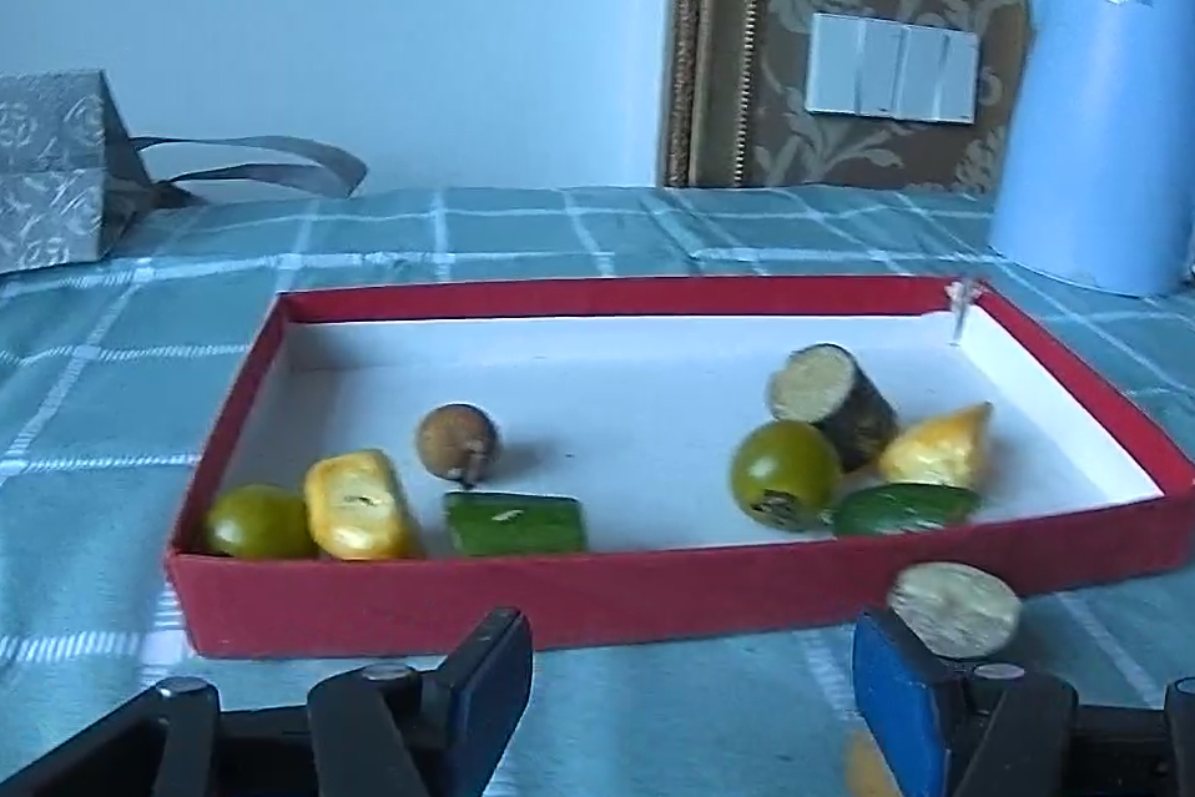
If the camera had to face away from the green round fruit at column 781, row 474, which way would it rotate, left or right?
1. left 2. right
1
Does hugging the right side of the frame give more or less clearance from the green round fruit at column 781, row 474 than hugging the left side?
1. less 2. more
1
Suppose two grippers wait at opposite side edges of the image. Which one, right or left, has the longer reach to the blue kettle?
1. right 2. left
2
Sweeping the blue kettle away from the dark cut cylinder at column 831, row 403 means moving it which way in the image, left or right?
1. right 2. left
1
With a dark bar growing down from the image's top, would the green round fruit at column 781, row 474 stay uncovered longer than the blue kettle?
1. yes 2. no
1
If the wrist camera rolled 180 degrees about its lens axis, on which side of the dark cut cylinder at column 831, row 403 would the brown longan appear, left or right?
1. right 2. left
1
